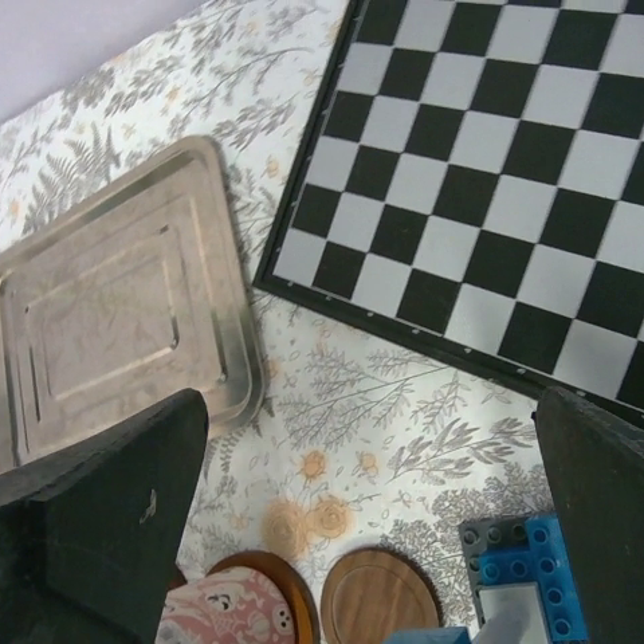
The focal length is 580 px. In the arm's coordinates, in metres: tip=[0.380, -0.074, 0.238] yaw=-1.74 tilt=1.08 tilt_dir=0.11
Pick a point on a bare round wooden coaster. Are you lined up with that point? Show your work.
Bare round wooden coaster: at (379, 603)
Where the gripper would land, going straight down: (549, 404)
Offset right in the picture ≈ -0.115 m
Offset up in the picture ≈ -0.131 m
Picture right, in the arm's axes = (cos(yaw), sin(yaw)) = (cos(-1.74), sin(-1.74)) = (-0.168, -0.986)
Picture up, in the arm's axes = (-sin(yaw), cos(yaw)) = (0.986, -0.168)
Move = offset right * picture right + offset up * picture up = -0.115 * (-0.168, -0.986) + (-0.131) * (0.986, -0.168) = (-0.110, 0.135) m
Target = tip + move = (0.380, -0.074) + (-0.110, 0.135) = (0.270, 0.061) m
Distance to move = sqrt((-0.110)^2 + 0.135^2) = 0.174 m
Lined up (within 0.02 m)? 0.174 >= 0.02, so no
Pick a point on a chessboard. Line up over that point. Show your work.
Chessboard: at (560, 154)
Where the gripper would land, going straight down: (549, 404)
Offset right in the picture ≈ 0.018 m
Offset up in the picture ≈ 0.147 m
Picture right, in the arm's axes = (cos(yaw), sin(yaw)) = (cos(-1.74), sin(-1.74)) = (-0.168, -0.986)
Picture up, in the arm's axes = (-sin(yaw), cos(yaw)) = (0.986, -0.168)
Move = offset right * picture right + offset up * picture up = 0.018 * (-0.168, -0.986) + 0.147 * (0.986, -0.168) = (0.142, -0.042) m
Target = tip + move = (0.380, -0.074) + (0.142, -0.042) = (0.522, -0.116) m
Distance to move = sqrt(0.142^2 + (-0.042)^2) = 0.148 m
Lined up before moving (within 0.02 m)? 0.148 >= 0.02, so no
